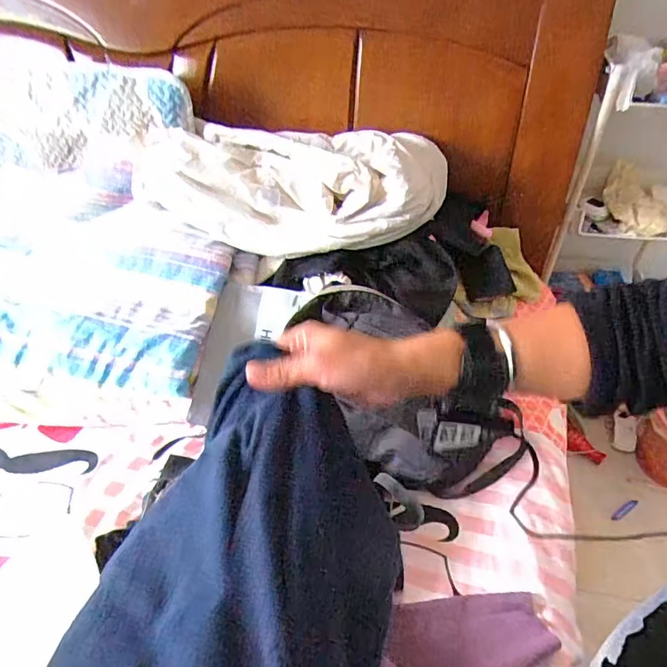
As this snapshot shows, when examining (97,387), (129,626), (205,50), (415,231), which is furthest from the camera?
(205,50)

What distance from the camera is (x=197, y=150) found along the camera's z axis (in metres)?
0.887

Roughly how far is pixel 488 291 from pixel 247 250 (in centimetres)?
46.7

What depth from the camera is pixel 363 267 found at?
0.909 meters

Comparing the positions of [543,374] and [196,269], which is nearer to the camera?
[543,374]

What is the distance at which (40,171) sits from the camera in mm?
1038

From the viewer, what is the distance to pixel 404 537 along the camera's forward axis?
0.697 meters

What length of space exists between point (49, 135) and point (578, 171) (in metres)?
1.089

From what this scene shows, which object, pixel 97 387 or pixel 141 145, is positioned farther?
pixel 141 145

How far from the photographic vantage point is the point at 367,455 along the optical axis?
728 mm

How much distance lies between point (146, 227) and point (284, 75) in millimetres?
427

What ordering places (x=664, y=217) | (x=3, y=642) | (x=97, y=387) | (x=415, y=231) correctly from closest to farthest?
(x=3, y=642)
(x=97, y=387)
(x=415, y=231)
(x=664, y=217)

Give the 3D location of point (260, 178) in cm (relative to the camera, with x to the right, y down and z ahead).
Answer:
(-13.6, -28.8, 92.5)

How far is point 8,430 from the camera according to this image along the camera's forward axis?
2.743 feet

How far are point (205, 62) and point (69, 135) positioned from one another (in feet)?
1.040

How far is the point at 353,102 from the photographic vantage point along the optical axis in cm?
99.8

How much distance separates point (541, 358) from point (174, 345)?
0.611m

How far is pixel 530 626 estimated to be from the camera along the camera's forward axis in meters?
0.597

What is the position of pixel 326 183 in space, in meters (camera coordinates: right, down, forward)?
(-0.013, -0.270, 0.891)

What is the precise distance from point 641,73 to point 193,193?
828 millimetres

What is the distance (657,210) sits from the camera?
1116 mm

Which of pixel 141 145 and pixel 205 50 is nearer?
pixel 141 145

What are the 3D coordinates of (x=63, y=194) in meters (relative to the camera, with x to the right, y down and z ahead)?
(-0.541, -0.278, 0.993)
